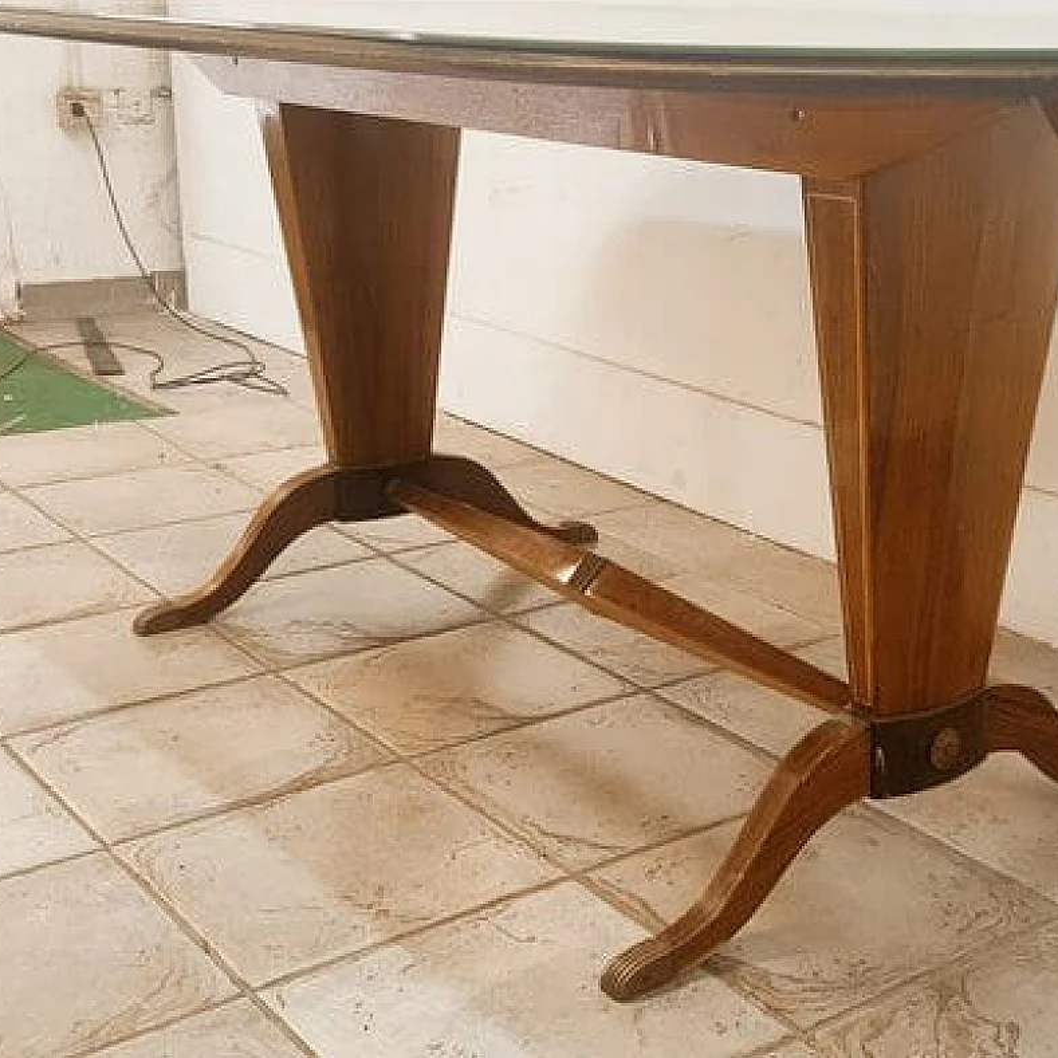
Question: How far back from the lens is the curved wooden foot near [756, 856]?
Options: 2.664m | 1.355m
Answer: 2.664m

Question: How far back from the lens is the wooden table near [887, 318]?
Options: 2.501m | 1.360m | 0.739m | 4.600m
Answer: 2.501m

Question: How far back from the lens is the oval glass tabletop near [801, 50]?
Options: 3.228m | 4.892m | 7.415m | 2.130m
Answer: 2.130m

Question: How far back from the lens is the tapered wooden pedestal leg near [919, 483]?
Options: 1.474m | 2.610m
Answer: 2.610m

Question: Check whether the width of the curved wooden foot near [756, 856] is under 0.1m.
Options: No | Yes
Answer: Yes

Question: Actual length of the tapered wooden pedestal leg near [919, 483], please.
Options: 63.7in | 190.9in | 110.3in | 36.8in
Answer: 36.8in

